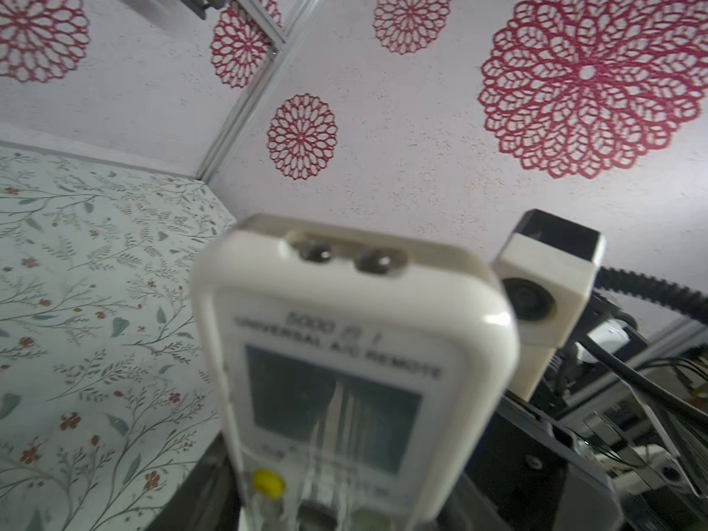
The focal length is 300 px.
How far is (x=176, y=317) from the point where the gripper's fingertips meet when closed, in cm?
43.7

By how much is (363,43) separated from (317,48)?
120mm

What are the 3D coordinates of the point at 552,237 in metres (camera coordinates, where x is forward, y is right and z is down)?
(0.129, 0.079, -0.010)

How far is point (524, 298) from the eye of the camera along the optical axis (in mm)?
129

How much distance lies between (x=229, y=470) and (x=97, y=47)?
702mm

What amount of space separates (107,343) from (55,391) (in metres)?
0.07

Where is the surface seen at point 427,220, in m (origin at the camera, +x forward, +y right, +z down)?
(0.738, 0.170, -0.102)

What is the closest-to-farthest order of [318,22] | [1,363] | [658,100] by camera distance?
[1,363] < [658,100] < [318,22]

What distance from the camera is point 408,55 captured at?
698 millimetres

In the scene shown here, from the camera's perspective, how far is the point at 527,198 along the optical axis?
26.73 inches

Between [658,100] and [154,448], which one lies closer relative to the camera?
[154,448]

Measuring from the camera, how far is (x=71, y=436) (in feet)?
0.84

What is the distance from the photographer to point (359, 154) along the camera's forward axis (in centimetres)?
75.7

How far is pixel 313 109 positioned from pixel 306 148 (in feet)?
0.31

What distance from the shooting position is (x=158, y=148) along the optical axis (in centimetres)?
69.3

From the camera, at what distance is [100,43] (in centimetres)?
46.8

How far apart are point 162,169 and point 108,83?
23.9cm

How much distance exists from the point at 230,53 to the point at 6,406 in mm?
733

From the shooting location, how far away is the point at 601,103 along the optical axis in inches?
24.69

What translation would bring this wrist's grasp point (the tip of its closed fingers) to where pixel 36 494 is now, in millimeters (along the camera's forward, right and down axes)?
(124, -249, 126)

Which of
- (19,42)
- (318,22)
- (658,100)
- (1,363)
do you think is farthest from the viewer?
(318,22)

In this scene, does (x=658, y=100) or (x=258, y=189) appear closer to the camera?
(x=658, y=100)

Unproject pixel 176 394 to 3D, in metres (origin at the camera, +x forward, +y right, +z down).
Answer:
(0.361, -0.229, 0.154)

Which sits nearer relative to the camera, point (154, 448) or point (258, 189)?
point (154, 448)

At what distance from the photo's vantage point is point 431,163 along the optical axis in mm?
718

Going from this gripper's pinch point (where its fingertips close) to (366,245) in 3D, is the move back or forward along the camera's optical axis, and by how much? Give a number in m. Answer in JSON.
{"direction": "back", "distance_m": 0.050}

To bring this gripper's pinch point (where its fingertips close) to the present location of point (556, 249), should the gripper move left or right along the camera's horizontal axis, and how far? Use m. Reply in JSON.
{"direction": "right", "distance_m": 0.089}
